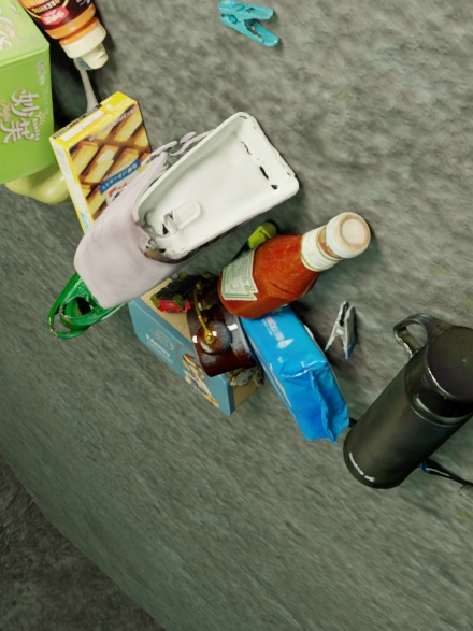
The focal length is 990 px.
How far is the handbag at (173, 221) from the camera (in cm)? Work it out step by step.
Opposite edges: (75, 272), (272, 144)
True span ≈ 20.2 cm
Span in pixels = √((272 - 75)² + (272 - 144)²) = 235 px
Distance = focal length · true span / span in pixels = 990 · 20.2 / 235 = 85.1 cm
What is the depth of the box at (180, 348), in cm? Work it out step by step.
Opposite edges: (139, 297), (247, 399)
True span ≈ 17.1 cm
Span in pixels = √((247 - 139)² + (399 - 297)²) = 149 px
Distance = focal length · true span / span in pixels = 990 · 17.1 / 149 = 113.6 cm
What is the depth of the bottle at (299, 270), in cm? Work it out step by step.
Opposite edges: (219, 300), (369, 225)
True span ≈ 14.2 cm
Span in pixels = √((369 - 219)² + (300 - 225)²) = 168 px
Distance = focal length · true span / span in pixels = 990 · 14.2 / 168 = 83.7 cm
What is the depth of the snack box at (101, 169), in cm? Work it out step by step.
Opposite edges: (121, 92), (85, 230)
True span ≈ 14.1 cm
Span in pixels = √((121 - 85)² + (230 - 92)²) = 143 px
Distance = focal length · true span / span in pixels = 990 · 14.1 / 143 = 97.6 cm
